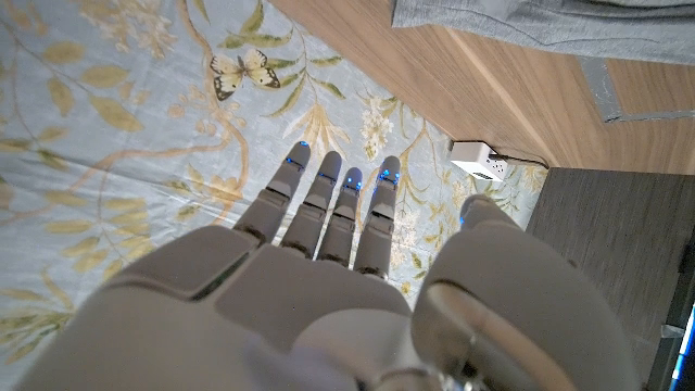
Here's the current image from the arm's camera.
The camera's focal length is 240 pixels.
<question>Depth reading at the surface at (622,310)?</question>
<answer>Around 119.4 cm.</answer>
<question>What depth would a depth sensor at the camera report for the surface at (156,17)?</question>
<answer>Around 25.9 cm.</answer>
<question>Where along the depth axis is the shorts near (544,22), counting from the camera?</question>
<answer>Around 20.9 cm.</answer>
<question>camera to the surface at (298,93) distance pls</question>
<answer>Around 35.5 cm.</answer>
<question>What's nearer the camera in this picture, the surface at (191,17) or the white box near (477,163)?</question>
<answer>The surface at (191,17).</answer>
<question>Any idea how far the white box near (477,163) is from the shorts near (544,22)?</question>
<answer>Around 35.0 cm.</answer>
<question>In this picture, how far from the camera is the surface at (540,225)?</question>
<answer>Around 150.2 cm.</answer>
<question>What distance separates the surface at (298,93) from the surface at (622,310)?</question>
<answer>Around 176.6 cm.</answer>
